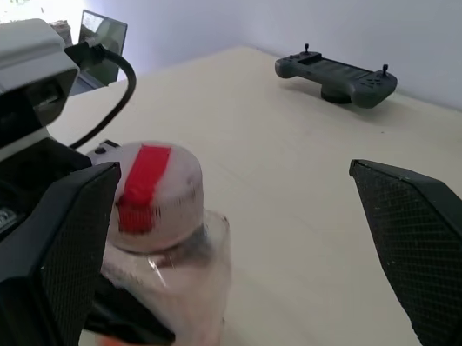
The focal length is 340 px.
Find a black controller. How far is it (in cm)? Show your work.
Pixel: (336, 81)
Opposite edges: (276, 62), (392, 92)
Apparent size = sqrt((392 - 276)^2 + (92 - 62)^2) = 120 px
Physical size: about 21.0 cm
Distance from the camera = focal length * physical size / apparent size = 340 * 21.0 / 120 = 59.5 cm
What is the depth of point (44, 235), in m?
0.06
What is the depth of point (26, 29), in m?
0.13
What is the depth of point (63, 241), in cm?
6.5
